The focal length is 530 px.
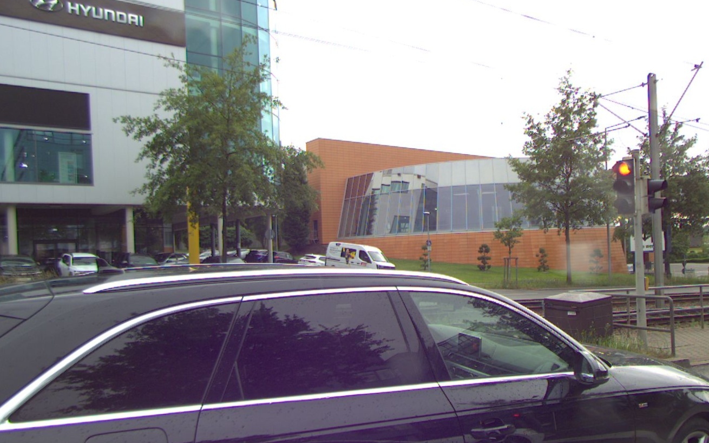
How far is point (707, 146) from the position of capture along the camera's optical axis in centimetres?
4900

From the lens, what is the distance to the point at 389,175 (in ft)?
194

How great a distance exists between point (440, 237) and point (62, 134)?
34592 mm

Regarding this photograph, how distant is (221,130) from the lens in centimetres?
2305

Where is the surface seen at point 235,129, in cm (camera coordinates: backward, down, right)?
(-2220, -358, -485)

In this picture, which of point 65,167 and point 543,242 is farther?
point 543,242

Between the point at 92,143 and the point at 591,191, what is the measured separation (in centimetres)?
3139

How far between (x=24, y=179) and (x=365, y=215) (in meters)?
36.0

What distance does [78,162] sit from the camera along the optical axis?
3131cm

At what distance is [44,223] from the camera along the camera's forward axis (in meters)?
38.3

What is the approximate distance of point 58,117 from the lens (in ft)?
101

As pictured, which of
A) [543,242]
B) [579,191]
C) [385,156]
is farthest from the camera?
[385,156]

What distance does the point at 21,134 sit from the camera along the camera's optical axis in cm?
3000

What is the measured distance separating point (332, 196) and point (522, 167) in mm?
30365

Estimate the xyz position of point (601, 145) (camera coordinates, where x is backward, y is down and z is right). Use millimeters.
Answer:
(-35990, -4903, 16691)

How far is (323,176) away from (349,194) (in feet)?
12.2

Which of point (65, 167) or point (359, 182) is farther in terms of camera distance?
point (359, 182)

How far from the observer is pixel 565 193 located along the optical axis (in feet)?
115

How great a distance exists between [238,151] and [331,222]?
41.3 m

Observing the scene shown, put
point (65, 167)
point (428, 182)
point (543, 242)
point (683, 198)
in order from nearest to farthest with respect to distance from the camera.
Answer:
1. point (65, 167)
2. point (683, 198)
3. point (543, 242)
4. point (428, 182)

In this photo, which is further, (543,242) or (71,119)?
(543,242)

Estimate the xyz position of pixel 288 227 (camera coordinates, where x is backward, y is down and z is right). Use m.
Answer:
(-61.35, 0.70, -7.52)

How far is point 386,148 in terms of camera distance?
6989cm
